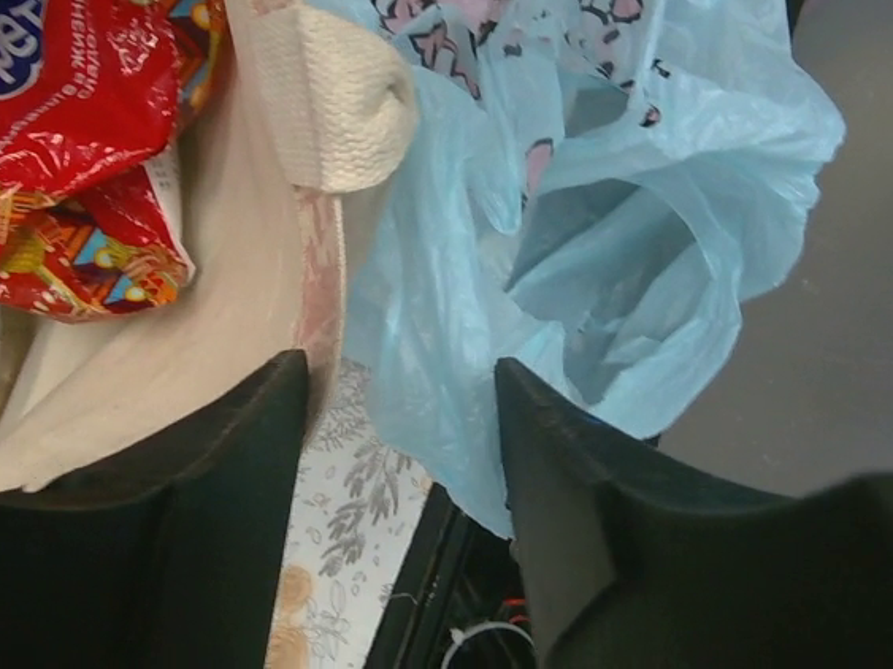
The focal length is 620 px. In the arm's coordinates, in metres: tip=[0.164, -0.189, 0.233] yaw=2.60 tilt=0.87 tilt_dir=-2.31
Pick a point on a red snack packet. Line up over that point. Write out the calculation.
Red snack packet: at (56, 107)
Going straight down, the gripper lands at: (388, 361)
Error right in the image ≈ -0.108 m
Error up in the image ≈ 0.086 m
Image right, in the arm's axes = (cos(yaw), sin(yaw)) = (cos(2.60), sin(2.60)) = (-0.857, 0.516)
Image up, in the arm's axes = (-sin(yaw), cos(yaw)) = (-0.516, -0.857)
Move = error right × image right + error up × image up = -0.108 × (-0.857, 0.516) + 0.086 × (-0.516, -0.857) = (0.048, -0.129) m
Goal = tip + move = (0.164, -0.189) + (0.048, -0.129) = (0.212, -0.318) m
Distance to move = √(0.048² + (-0.129)²) = 0.138 m
Already lined up (within 0.02 m)? 0.138 ≥ 0.02, so no
